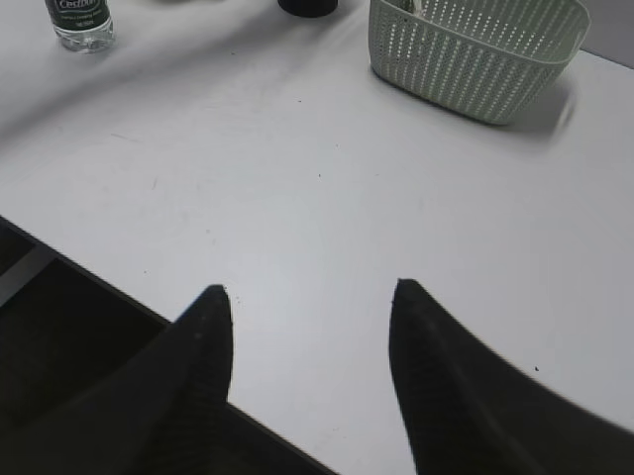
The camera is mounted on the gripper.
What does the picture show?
A dark two-fingered gripper is over a mostly bare white table, with a grey-green basket and a few other items along the far side.
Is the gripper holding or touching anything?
No, nothing is visible between its fingers.
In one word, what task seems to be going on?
Unclear
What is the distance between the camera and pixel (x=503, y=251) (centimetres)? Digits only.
40.7
